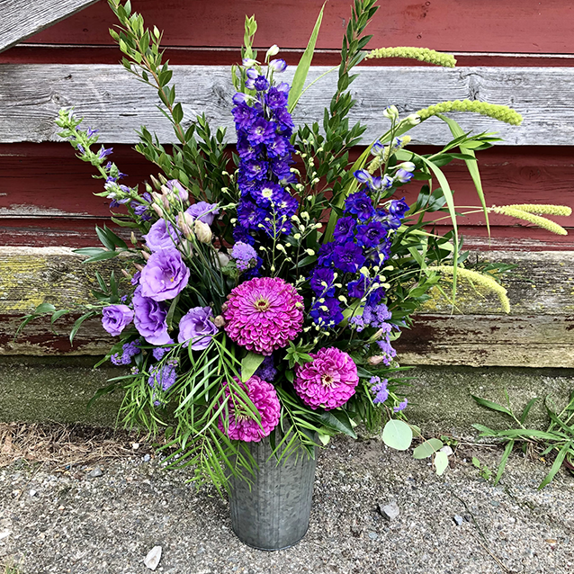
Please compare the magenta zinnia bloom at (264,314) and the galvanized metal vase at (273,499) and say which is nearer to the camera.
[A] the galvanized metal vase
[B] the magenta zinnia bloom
[B] the magenta zinnia bloom
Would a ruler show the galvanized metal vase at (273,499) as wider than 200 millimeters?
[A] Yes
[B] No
[B] No
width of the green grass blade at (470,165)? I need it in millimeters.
13 millimeters
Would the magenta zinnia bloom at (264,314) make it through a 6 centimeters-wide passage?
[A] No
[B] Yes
[A] No
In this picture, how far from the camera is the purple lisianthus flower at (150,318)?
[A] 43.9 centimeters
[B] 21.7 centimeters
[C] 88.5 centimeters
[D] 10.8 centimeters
[C] 88.5 centimeters
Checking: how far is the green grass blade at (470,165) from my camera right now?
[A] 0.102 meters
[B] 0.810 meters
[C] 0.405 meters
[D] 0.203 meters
[B] 0.810 meters
